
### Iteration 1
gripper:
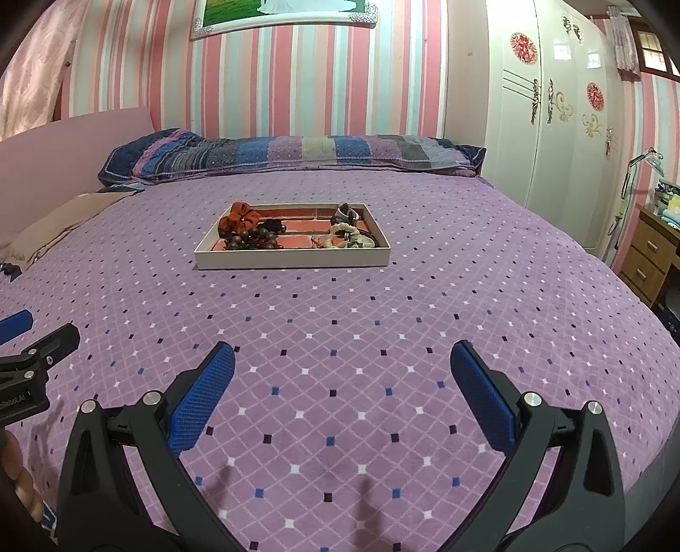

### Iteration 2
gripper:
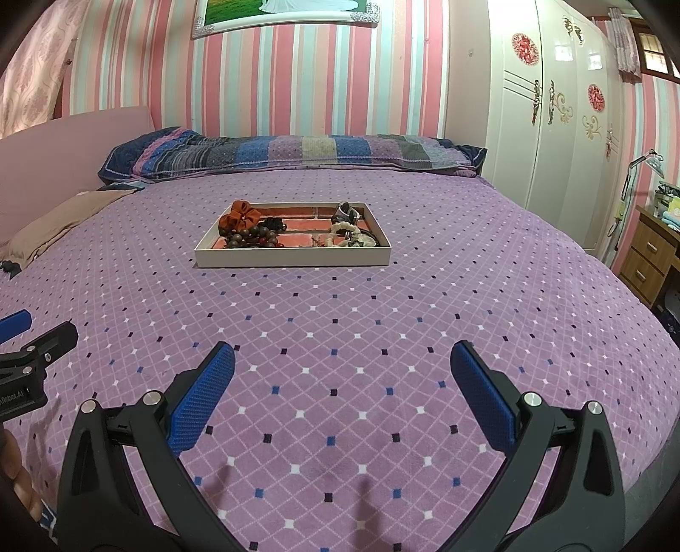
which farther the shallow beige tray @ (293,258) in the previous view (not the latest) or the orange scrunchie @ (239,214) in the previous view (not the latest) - the orange scrunchie
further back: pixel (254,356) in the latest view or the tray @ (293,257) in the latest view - the tray @ (293,257) in the latest view
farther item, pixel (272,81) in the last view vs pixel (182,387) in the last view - pixel (272,81) in the last view
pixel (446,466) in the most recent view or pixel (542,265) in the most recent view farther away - pixel (542,265) in the most recent view
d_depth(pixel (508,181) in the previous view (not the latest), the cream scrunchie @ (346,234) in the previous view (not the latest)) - 781 mm
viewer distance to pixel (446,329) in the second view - 301 mm
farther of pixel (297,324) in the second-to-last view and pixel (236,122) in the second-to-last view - pixel (236,122) in the second-to-last view
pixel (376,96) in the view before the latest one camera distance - 1540 mm
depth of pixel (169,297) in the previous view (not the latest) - 337 mm
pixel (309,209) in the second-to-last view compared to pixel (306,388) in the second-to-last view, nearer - pixel (306,388) in the second-to-last view
